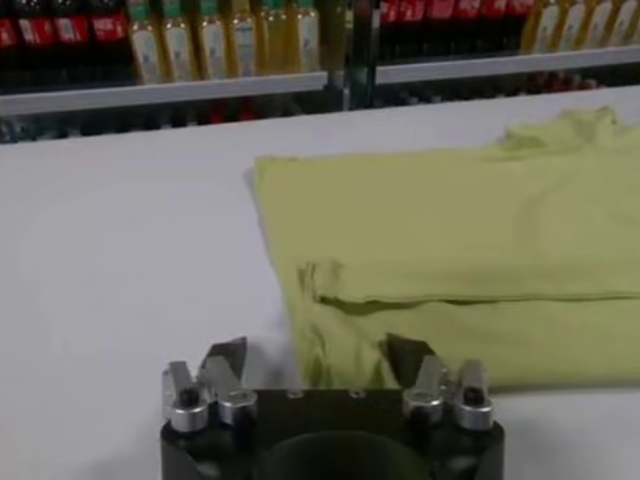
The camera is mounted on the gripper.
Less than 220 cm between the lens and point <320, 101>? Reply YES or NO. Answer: YES
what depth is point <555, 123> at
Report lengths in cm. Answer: Looks like 52.2 cm.
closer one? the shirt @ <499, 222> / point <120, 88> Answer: The shirt @ <499, 222> is closest.
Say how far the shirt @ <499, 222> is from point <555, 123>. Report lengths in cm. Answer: roughly 25.1 cm
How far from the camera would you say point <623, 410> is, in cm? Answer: Around 21.5 cm.
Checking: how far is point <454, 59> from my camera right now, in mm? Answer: About 1084 mm from the camera.
